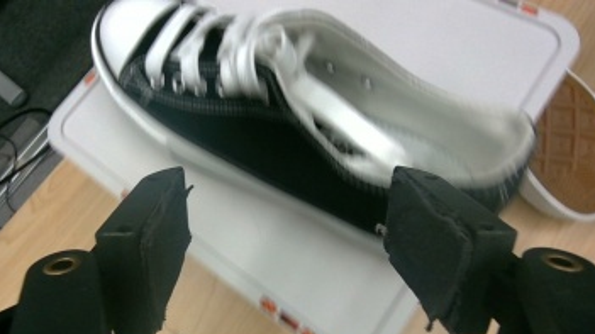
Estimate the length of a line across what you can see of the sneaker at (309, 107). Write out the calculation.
Actual size: about 25.1 cm
Opposite edges: (96, 25), (516, 187)
Size in pixels = sqrt((516 - 96)^2 + (187 - 25)^2) = 450 px
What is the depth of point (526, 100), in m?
0.21
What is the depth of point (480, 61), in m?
0.22
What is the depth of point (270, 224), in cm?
21.0
